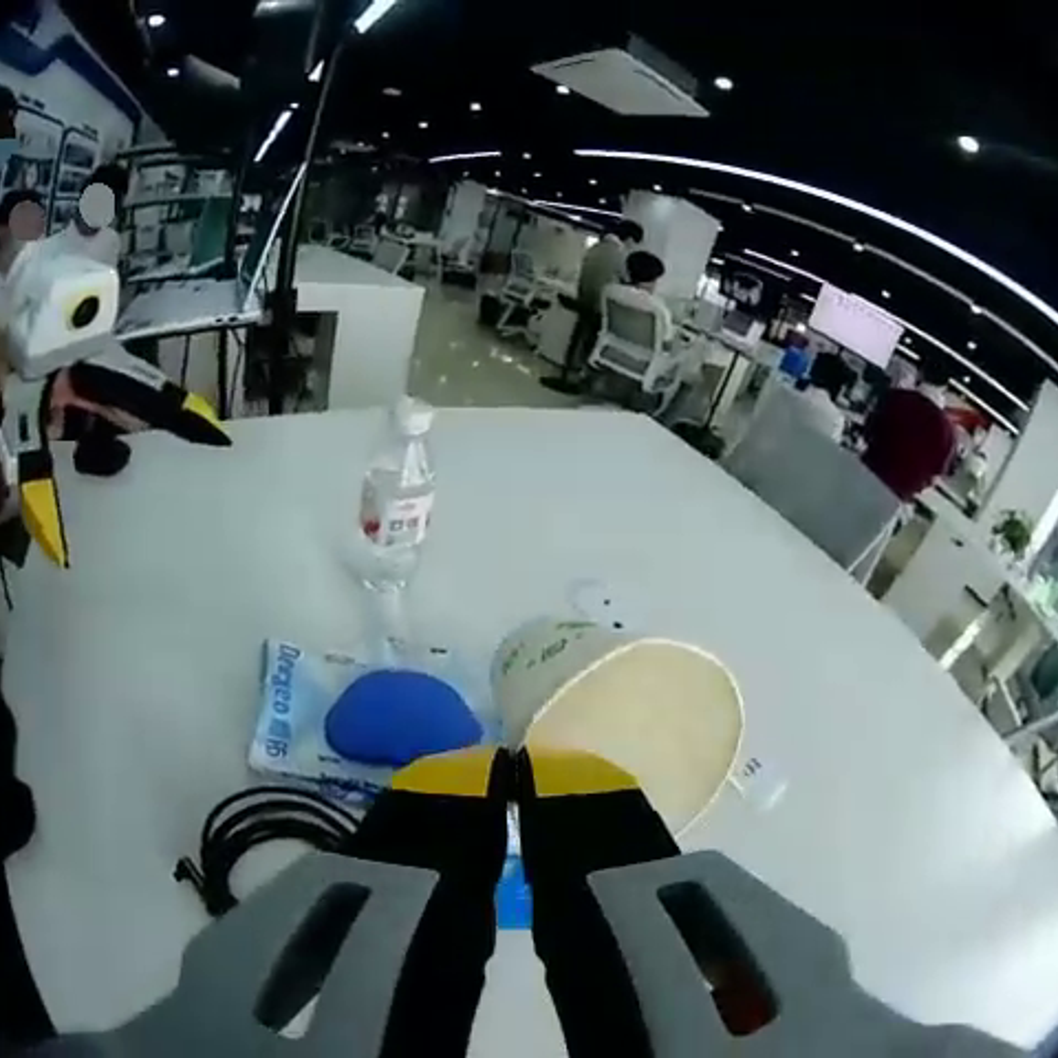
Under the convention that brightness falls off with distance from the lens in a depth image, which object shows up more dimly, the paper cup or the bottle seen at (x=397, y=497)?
The bottle.
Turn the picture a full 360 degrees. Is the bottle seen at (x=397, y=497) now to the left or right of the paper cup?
Left.
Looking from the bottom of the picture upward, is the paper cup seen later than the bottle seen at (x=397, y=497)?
No.
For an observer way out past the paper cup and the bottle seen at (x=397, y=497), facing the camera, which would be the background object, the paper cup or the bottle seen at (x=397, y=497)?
The paper cup.
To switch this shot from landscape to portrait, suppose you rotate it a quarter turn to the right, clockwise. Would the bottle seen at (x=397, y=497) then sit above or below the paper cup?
Above.
